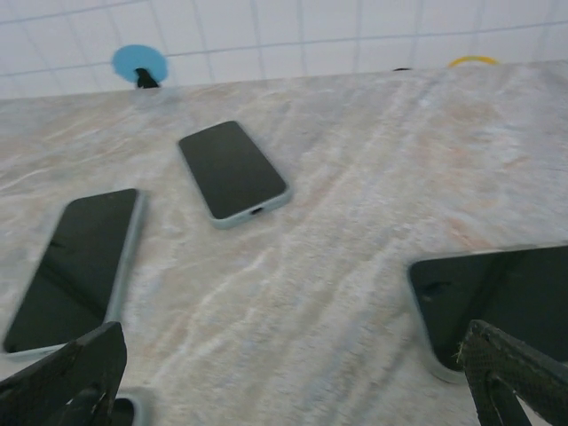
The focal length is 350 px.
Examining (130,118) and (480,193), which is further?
(130,118)

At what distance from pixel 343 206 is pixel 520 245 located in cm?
12.6

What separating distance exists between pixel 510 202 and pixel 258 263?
19.5 centimetres

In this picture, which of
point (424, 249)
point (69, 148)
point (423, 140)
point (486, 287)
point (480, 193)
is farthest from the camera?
point (69, 148)

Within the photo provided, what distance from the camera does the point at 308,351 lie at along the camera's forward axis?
201 millimetres

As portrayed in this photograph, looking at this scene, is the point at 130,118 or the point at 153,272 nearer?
the point at 153,272

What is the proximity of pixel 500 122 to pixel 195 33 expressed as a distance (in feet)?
1.294

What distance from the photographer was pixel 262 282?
240mm

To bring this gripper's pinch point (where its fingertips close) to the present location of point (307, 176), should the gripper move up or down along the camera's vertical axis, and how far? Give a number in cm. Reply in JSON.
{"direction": "up", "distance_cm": 6.9}

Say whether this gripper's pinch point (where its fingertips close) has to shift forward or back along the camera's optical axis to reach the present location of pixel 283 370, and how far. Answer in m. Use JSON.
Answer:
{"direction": "forward", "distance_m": 0.100}

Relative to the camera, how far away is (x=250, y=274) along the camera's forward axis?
0.246 m

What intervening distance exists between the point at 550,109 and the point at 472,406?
1.026 feet

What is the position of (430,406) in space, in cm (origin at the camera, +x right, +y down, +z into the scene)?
(7.2, 9.7, 17.2)

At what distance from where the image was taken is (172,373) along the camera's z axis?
202mm

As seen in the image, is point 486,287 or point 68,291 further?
point 68,291

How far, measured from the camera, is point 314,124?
37.9cm

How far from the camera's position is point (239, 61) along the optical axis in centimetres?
49.4

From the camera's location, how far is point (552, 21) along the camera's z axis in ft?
1.342

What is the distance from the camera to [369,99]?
402mm

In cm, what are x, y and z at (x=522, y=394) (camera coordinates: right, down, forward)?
(4.8, 3.7, 7.1)

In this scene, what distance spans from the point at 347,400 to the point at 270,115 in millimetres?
315

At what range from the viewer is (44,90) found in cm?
56.9

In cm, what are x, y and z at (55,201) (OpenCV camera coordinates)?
(-23.1, -1.2, 34.3)

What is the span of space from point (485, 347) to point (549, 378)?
20 millimetres

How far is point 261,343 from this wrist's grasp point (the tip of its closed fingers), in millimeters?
122

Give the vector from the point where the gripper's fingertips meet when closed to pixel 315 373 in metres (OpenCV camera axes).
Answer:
(0.013, 0.054, 0.096)

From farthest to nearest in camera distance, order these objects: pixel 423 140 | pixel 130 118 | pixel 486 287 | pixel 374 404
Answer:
pixel 130 118, pixel 423 140, pixel 486 287, pixel 374 404
